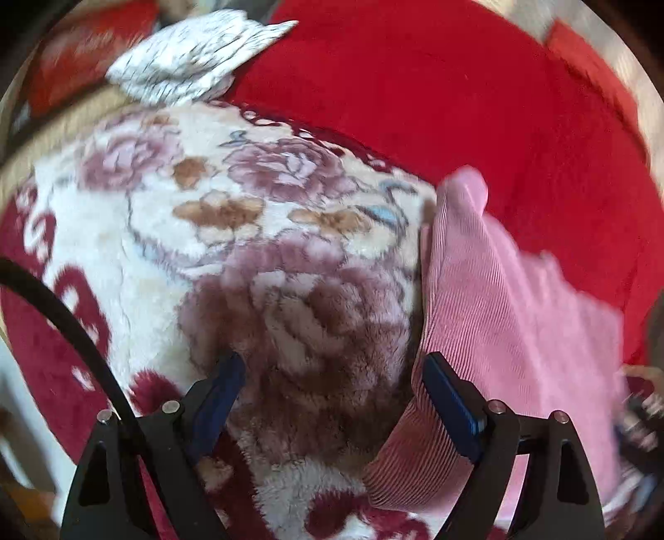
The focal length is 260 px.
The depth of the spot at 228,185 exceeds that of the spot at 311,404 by 0.080 m.
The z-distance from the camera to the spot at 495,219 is 0.343 m.
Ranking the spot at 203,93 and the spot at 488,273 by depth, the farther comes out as the spot at 203,93.
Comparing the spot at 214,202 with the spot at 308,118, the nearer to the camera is the spot at 214,202.
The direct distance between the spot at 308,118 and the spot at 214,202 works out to 0.283 m.
